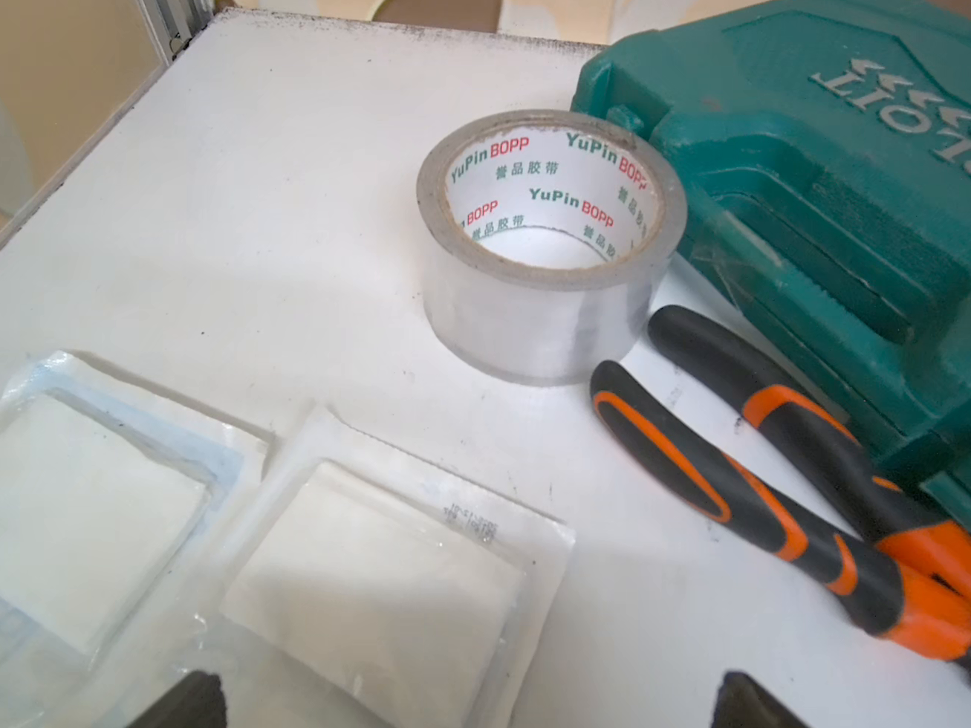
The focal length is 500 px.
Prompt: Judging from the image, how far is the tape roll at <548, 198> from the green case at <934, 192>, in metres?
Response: 0.133 m

